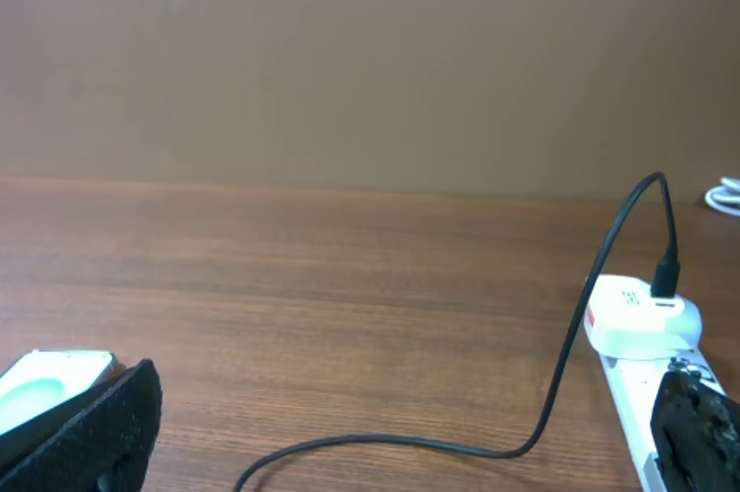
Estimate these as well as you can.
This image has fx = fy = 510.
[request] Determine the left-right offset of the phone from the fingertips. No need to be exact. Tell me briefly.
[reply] Approximately 9 inches left.
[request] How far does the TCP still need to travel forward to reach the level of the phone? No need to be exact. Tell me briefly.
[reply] 7 inches in the pointing direction.
